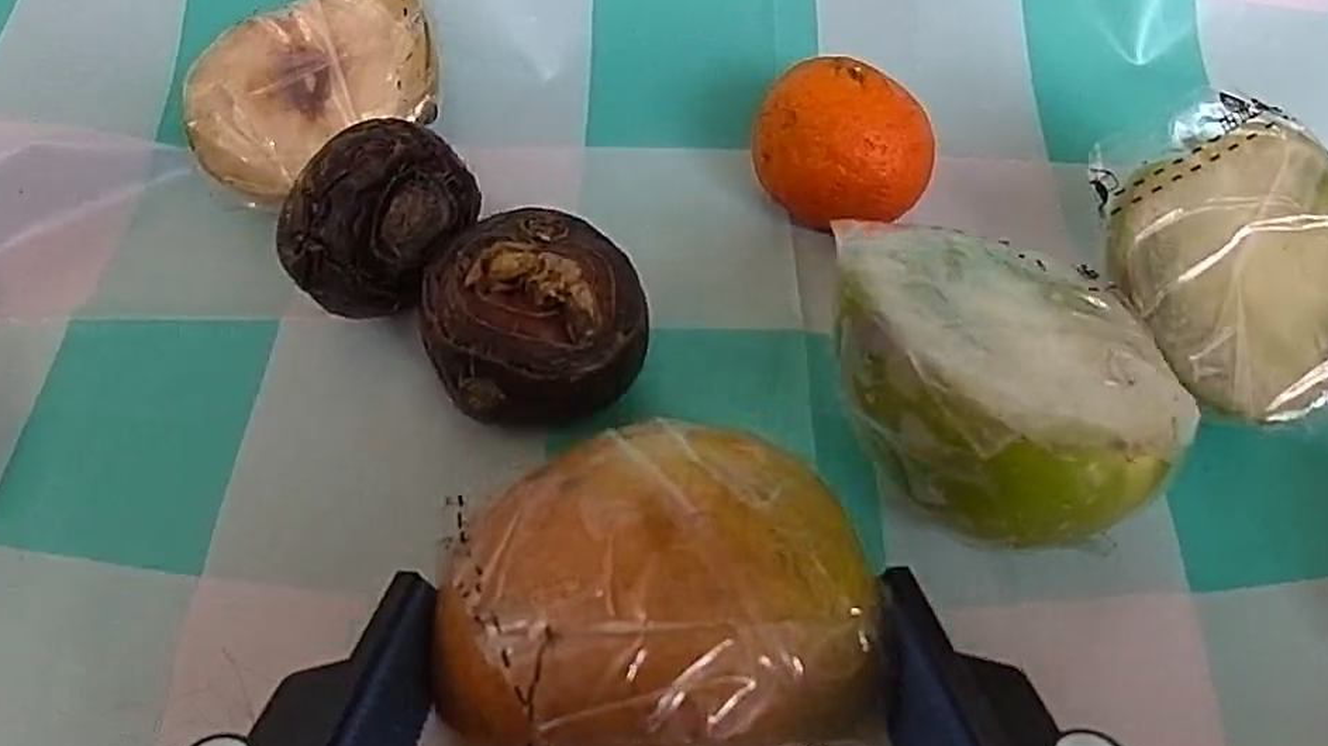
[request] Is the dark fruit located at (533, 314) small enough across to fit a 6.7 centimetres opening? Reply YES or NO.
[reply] YES.
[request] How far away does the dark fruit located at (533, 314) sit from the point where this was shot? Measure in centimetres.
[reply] I'd say 14.2 centimetres.
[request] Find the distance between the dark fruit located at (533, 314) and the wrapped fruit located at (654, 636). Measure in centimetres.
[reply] About 6.5 centimetres, straight-line.
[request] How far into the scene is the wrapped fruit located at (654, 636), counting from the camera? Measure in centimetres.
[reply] Estimated at 9.4 centimetres.
